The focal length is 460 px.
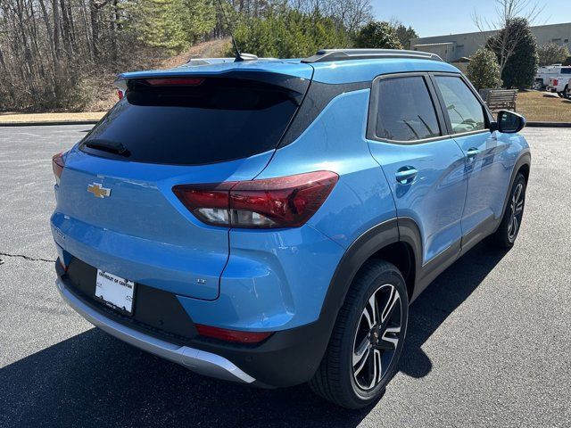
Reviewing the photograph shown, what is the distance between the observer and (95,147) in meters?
2.43

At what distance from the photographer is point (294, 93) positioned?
2.05 m

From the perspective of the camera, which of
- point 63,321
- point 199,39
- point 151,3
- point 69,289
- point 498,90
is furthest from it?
point 199,39

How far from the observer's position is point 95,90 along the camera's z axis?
77.3ft

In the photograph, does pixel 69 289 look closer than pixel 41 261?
Yes

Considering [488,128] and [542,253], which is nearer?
[488,128]

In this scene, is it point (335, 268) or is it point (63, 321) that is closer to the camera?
point (335, 268)

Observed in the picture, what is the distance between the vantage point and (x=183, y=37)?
1377 inches

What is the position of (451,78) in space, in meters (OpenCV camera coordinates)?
(1.26, -1.03, 3.47)

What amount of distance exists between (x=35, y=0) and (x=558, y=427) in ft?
98.1

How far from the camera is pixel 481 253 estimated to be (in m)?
4.68

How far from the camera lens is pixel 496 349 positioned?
9.84 feet

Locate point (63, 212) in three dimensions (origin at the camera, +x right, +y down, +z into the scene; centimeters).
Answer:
(-122, -1, 251)

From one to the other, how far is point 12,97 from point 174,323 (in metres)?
25.6

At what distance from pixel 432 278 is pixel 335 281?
1.31 m

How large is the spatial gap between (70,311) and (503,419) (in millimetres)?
3008

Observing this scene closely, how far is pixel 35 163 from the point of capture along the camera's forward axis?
937 cm

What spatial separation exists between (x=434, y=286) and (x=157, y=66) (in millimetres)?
30849

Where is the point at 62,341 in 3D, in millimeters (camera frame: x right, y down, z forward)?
(-1521, 865, 3105)

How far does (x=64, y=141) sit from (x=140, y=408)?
11.9 meters

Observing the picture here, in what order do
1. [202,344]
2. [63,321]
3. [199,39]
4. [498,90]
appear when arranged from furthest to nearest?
[199,39] → [498,90] → [63,321] → [202,344]

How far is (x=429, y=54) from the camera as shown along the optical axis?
3.56m

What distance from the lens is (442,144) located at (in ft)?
9.64
